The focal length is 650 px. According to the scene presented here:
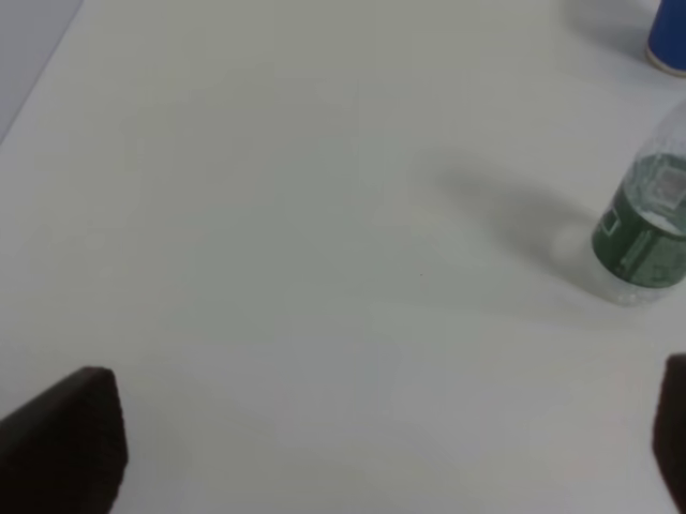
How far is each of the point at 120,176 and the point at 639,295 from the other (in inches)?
12.44

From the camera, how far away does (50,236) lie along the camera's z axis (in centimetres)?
37.9

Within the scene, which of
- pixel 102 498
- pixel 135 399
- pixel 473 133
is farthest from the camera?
pixel 473 133

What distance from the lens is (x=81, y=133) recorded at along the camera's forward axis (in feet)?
1.43

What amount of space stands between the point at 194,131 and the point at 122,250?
10.9 cm

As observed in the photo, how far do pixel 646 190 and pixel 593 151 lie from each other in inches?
5.44

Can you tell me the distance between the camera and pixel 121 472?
4.99 inches

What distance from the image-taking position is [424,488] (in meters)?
0.30

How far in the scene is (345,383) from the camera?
330 mm

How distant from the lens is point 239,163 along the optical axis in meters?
0.43

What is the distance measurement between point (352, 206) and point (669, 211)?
0.18 m

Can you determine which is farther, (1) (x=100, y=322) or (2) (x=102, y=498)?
(1) (x=100, y=322)

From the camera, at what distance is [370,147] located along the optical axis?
17.33 inches

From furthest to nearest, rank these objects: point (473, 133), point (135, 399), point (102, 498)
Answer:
point (473, 133)
point (135, 399)
point (102, 498)

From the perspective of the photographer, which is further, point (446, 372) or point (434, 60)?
point (434, 60)

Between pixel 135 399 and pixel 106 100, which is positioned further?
pixel 106 100

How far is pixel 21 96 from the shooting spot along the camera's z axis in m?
0.46

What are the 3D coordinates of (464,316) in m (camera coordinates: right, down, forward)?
(0.064, 0.031, 0.360)

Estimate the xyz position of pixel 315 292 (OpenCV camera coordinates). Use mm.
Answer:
(-19, 18, 364)

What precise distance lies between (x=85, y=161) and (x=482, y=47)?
0.31 meters

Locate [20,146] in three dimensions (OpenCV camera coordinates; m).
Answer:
(-0.211, -0.074, 0.423)

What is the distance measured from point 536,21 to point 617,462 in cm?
36.7

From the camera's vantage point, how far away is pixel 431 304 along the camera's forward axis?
363mm
